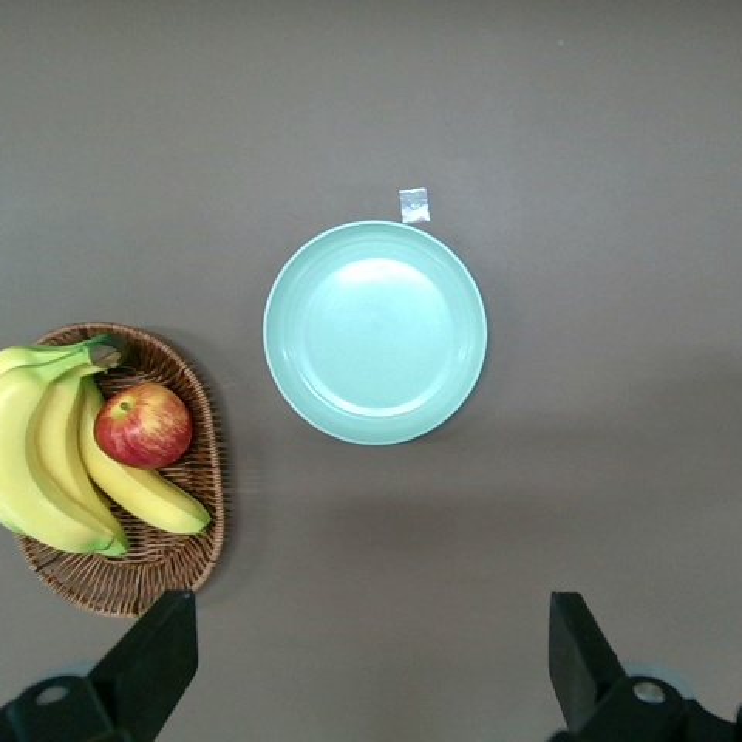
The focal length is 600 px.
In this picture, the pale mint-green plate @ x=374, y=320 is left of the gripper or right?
left

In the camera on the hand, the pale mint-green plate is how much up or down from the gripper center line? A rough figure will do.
up by 3 inches

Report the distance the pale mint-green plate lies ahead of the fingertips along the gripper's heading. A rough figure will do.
15 inches

